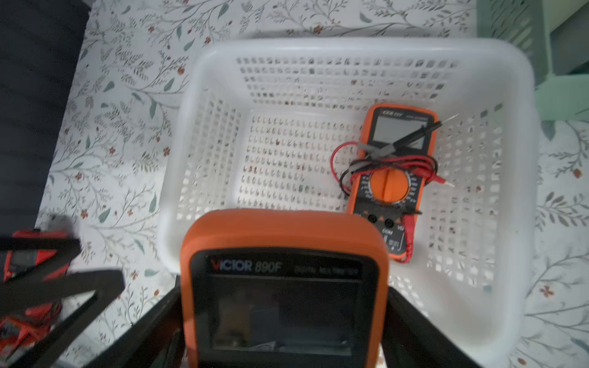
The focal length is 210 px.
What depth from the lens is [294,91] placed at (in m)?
0.310

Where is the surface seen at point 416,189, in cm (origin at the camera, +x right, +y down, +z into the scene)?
(15.9, 1.0, 25.1)

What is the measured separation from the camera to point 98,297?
0.459 feet

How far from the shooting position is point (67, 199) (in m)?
0.427

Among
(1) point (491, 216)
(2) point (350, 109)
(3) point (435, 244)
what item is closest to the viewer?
(1) point (491, 216)

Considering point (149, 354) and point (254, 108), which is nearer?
point (149, 354)

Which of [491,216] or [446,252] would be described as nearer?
[491,216]

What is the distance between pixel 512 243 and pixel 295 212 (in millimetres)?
208

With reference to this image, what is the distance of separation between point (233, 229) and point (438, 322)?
0.218 m

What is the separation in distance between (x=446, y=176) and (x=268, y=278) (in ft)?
0.907

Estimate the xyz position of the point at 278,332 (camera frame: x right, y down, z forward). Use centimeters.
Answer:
(-0.3, 5.1, 7.5)

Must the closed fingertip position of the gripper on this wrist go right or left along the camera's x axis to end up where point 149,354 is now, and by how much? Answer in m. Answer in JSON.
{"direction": "left", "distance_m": 0.047}

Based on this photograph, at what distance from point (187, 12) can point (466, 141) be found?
532 mm

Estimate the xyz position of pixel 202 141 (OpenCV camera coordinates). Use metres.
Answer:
(-0.116, -0.051, 0.288)

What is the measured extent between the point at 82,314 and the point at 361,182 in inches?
10.81

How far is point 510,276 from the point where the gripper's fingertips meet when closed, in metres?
0.197

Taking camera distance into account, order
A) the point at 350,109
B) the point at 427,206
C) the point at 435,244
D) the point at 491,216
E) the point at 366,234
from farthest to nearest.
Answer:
the point at 350,109, the point at 427,206, the point at 435,244, the point at 491,216, the point at 366,234

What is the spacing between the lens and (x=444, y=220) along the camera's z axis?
9.51 inches

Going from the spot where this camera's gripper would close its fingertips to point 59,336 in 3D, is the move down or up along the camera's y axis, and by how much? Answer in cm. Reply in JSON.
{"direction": "down", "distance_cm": 3.5}

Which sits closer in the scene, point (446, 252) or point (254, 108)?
point (446, 252)

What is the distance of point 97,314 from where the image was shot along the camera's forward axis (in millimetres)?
138

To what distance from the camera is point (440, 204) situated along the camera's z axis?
254 millimetres

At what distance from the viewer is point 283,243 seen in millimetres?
68

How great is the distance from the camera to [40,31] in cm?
43.8

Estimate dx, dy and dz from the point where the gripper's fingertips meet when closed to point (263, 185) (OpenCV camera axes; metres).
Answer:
(-0.038, -0.043, 0.246)

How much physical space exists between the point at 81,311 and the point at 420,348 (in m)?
0.188

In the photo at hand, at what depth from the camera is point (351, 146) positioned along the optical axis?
1.044 ft
